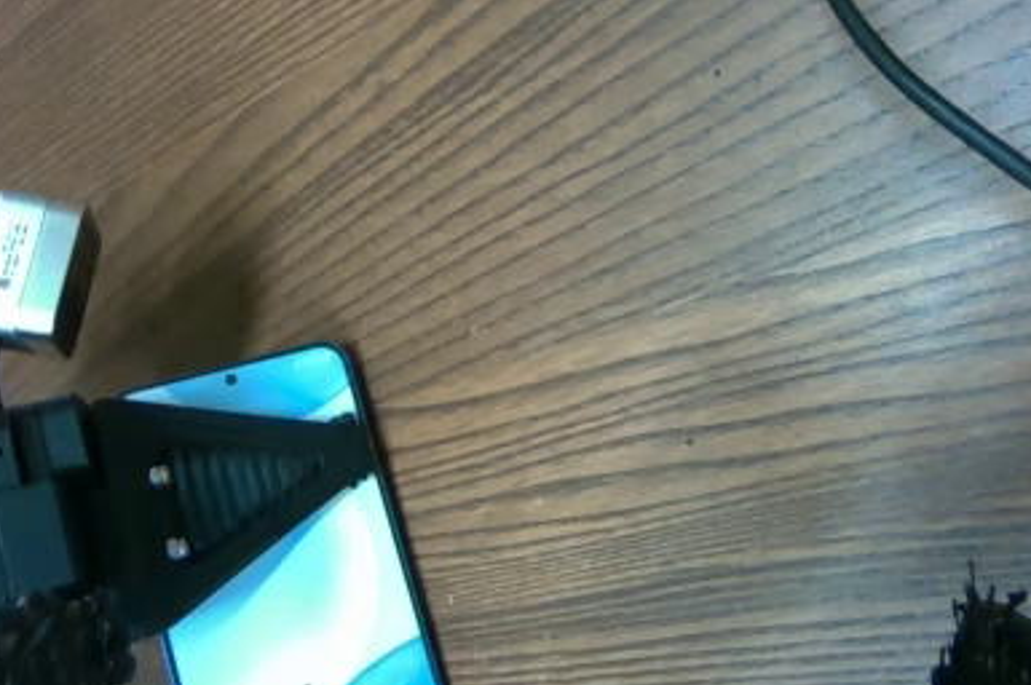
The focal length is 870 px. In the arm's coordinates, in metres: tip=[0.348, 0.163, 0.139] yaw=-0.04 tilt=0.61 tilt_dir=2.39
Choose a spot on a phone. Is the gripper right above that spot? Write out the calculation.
Phone: at (303, 654)
Going straight down, the gripper lands at: (800, 440)
Offset right in the picture ≈ -0.147 m
Offset up in the picture ≈ -0.078 m
Picture right, in the arm's axes = (cos(yaw), sin(yaw)) = (cos(-0.04), sin(-0.04)) = (0.999, -0.040)
Picture up, in the arm's axes = (-sin(yaw), cos(yaw)) = (0.040, 0.999)
Move = offset right · picture right + offset up · picture up = -0.147 · (0.999, -0.040) + (-0.078) · (0.040, 0.999) = (-0.150, -0.072) m
New position = tip + move = (0.348, 0.163) + (-0.150, -0.072) = (0.198, 0.091) m
Distance to move = √((-0.150)² + (-0.072)²) = 0.166 m
Lined up (within 0.02 m)? 0.166 ≥ 0.02, so no
